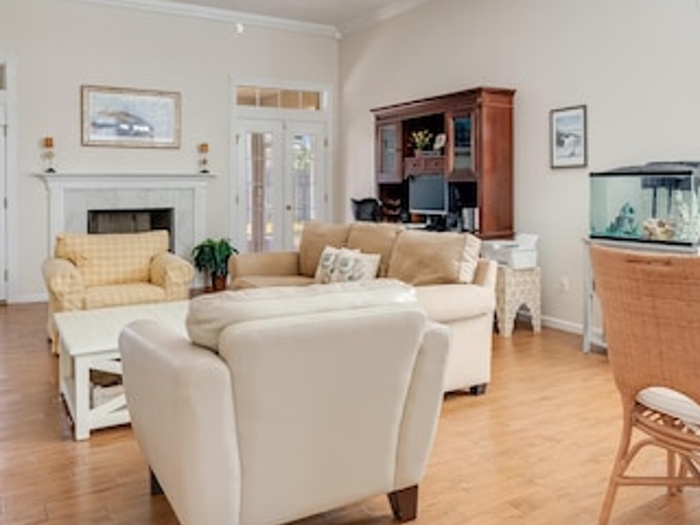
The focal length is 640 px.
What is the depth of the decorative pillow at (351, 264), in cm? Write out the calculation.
Endpoints: (331, 266), (379, 266)
Actual span: about 34.8 cm
Apparent span = 379 - 331 = 48 px
Depth = focal length * actual span / apparent span = 640 * 34.8 / 48 = 464.0 cm
